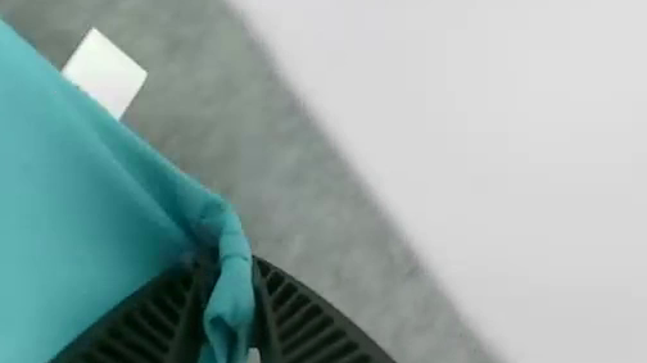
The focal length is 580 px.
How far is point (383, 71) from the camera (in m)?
0.321
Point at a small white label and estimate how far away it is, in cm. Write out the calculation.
Location: (103, 71)
Opposite edges: (76, 49), (134, 96)
Size in the image = √((134 - 76)² + (96 - 49)²) = 75 px
True size ≈ 3.4 cm
Depth = focal length × true size / size in the image = 580 × 3.4 / 75 = 26.3 cm
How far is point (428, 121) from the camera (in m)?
0.333
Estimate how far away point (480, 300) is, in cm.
43.7
